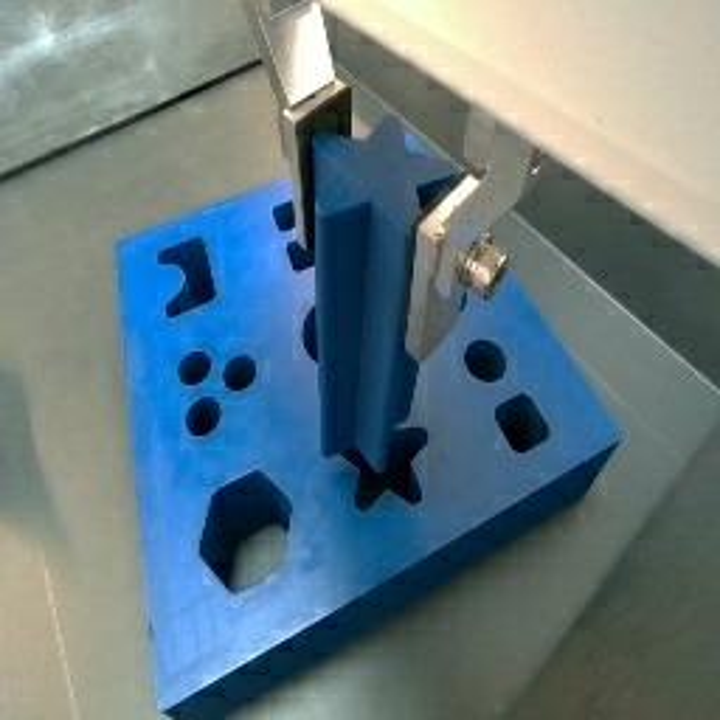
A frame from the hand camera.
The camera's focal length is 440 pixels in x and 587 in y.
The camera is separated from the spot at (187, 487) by 21 centimetres.
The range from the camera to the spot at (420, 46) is 9 centimetres.
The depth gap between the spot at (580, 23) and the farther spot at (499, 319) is 19 centimetres.
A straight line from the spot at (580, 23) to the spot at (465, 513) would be 16 centimetres long.
